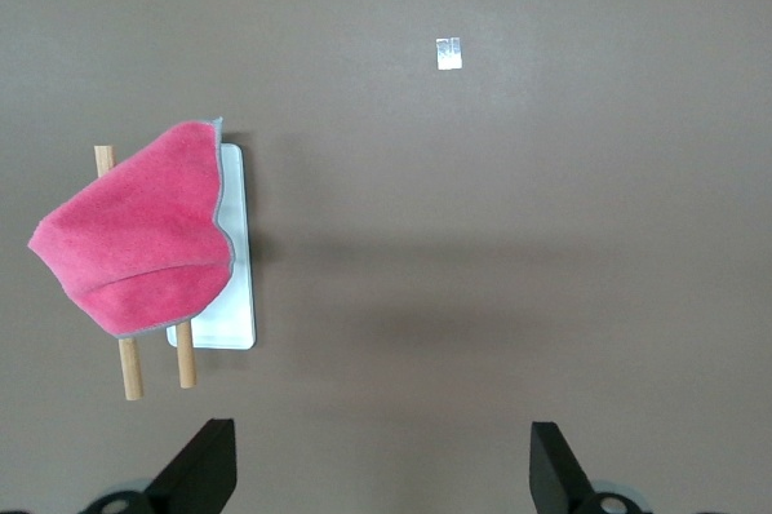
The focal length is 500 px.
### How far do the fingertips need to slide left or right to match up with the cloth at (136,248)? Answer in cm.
23.3 left

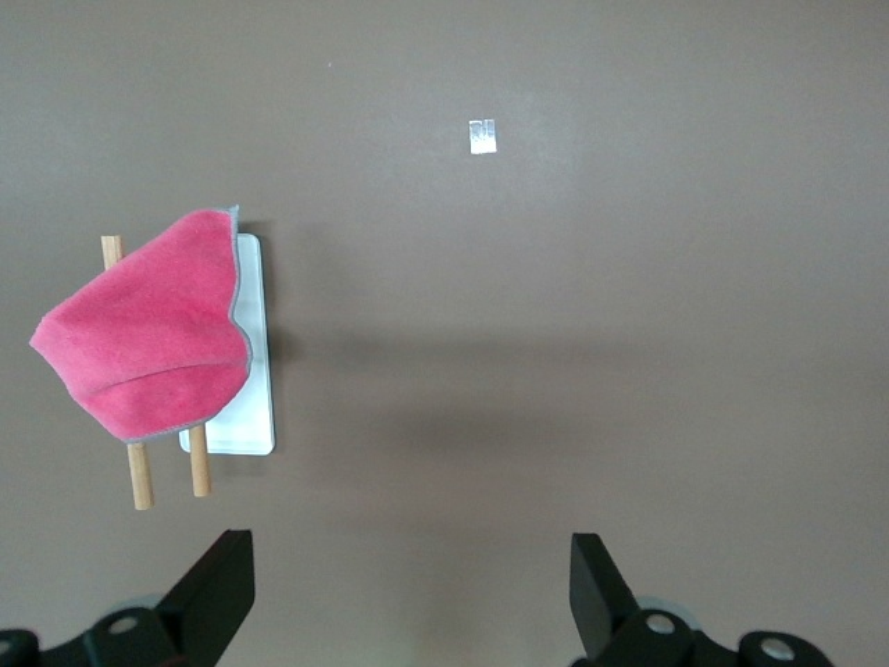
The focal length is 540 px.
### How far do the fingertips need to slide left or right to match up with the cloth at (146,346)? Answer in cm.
23.4 left

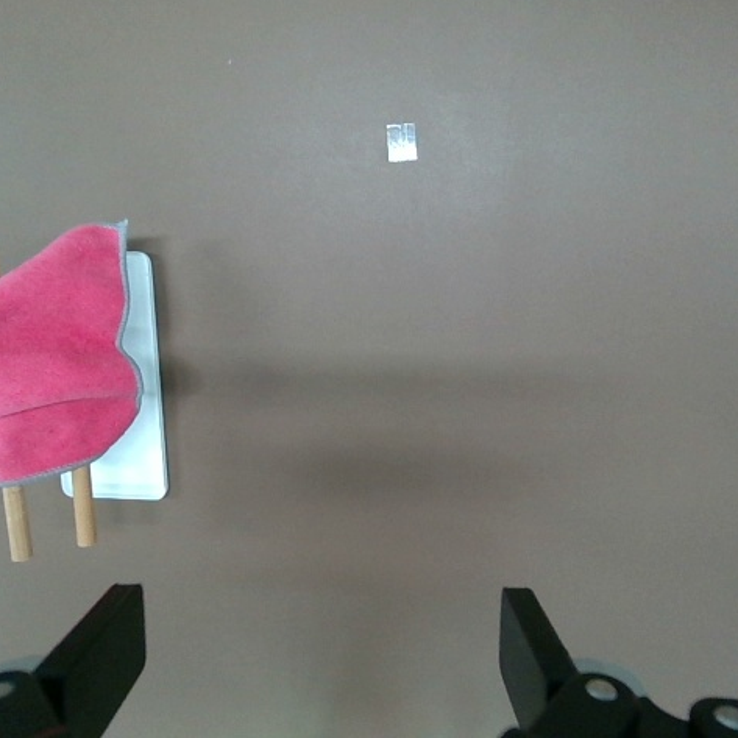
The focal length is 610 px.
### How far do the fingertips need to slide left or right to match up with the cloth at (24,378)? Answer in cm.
23.4 left

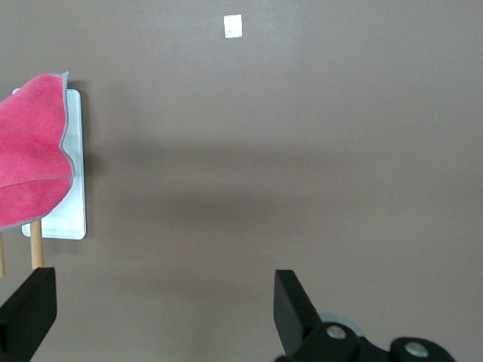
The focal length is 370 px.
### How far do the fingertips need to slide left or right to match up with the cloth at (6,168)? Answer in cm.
20.9 left

